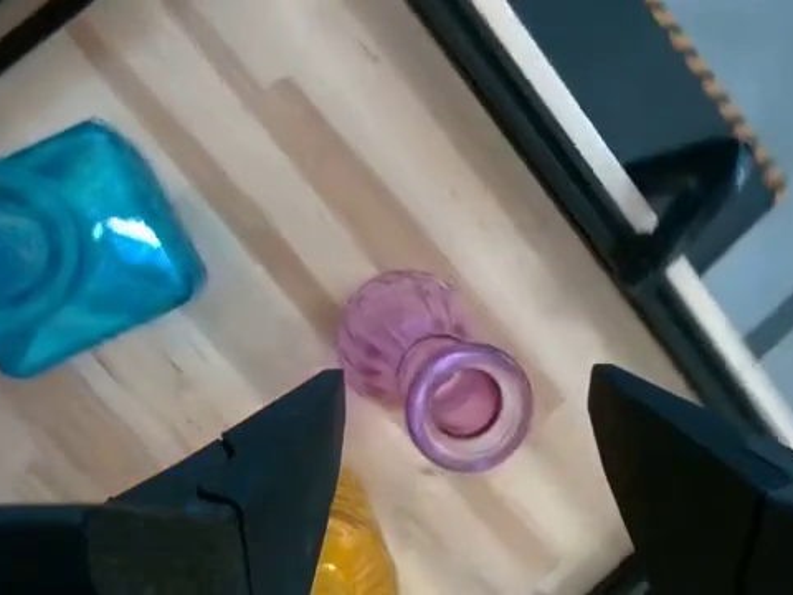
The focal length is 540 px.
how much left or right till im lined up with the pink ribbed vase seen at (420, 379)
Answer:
0.4 in to the left
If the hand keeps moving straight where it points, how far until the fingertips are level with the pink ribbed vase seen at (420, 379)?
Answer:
1.2 in
